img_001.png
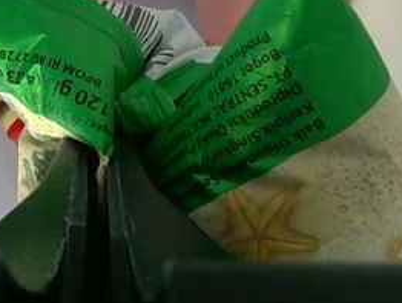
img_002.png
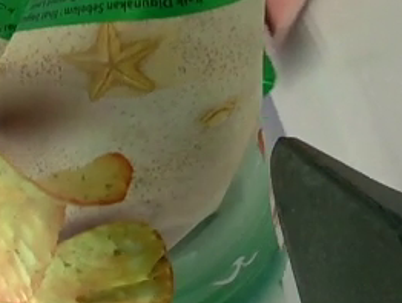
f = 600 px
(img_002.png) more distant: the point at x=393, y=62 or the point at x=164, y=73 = point at x=393, y=62
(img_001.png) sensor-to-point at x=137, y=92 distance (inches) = 5.2
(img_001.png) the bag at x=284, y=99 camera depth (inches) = 4.8
